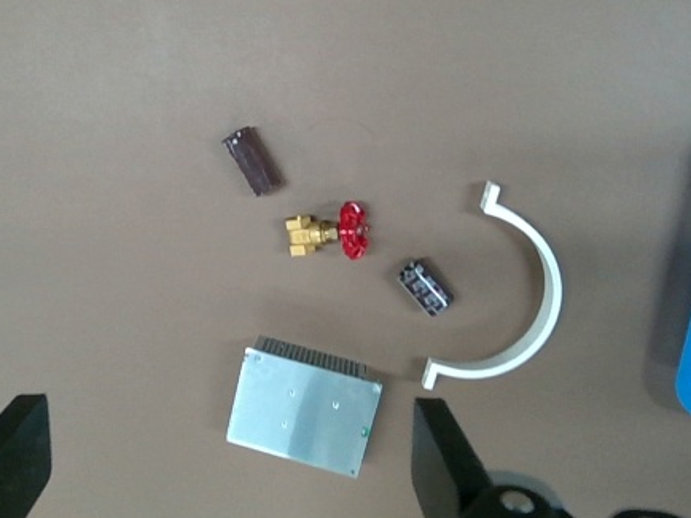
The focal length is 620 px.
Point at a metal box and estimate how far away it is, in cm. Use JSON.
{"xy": [304, 405], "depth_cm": 57.3}
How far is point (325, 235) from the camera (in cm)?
56.0
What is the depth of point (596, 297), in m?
0.56
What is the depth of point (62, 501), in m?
0.67
